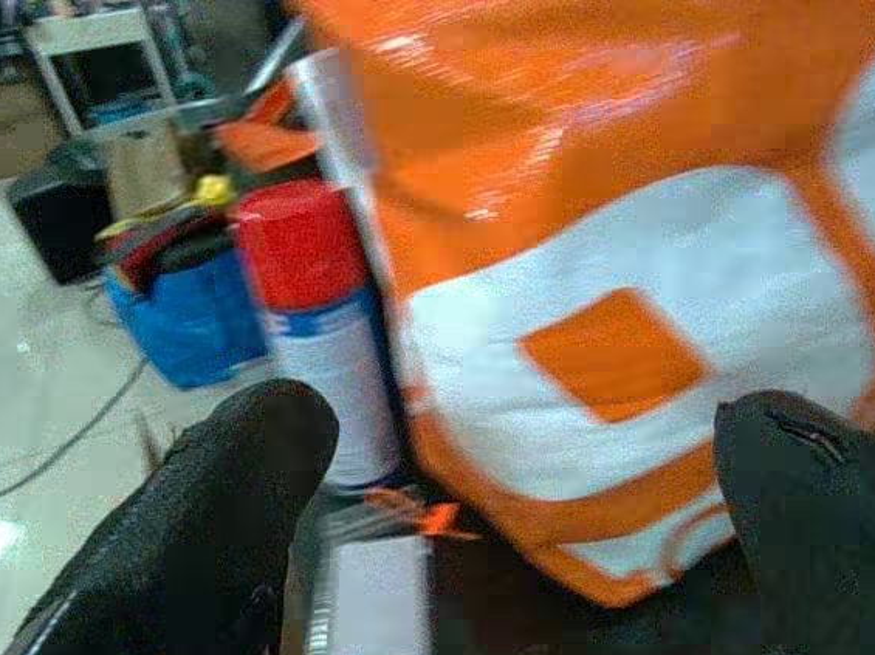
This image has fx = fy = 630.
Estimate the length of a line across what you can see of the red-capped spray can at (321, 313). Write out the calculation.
Real size ≈ 18.0 cm
Edge pixels: (280, 184), (375, 484)
Apparent size = √((375 − 280)² + (484 − 184)²) = 315 px
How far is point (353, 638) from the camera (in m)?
0.33
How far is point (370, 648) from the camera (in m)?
0.32
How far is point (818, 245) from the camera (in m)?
0.24
